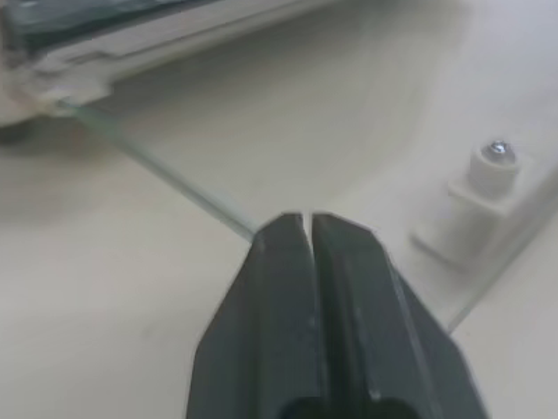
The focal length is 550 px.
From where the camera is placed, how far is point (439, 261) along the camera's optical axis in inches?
6.20

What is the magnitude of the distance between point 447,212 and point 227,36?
0.11m

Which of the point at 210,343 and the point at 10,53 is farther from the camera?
the point at 10,53

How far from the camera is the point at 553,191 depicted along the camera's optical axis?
185 millimetres

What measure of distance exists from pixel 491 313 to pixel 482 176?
41 mm

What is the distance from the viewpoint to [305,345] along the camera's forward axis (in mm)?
65

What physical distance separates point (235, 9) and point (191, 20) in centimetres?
2.3

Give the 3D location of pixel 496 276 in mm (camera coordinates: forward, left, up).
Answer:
(154, -61, -19)

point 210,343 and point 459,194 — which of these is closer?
point 210,343

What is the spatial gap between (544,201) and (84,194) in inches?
5.85

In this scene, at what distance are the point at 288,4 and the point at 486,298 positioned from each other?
149 mm

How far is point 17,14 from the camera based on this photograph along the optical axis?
0.17 meters

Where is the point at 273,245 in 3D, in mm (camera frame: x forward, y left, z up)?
(80, 1, -5)

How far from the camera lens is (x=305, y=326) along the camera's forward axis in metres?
0.07

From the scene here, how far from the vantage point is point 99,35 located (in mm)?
174

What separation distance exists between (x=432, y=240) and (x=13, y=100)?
13.4 cm

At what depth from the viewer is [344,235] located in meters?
0.08

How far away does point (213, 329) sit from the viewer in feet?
0.23

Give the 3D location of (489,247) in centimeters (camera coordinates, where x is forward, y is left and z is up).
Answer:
(16.2, -6.1, -1.1)

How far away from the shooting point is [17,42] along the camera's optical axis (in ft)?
0.54
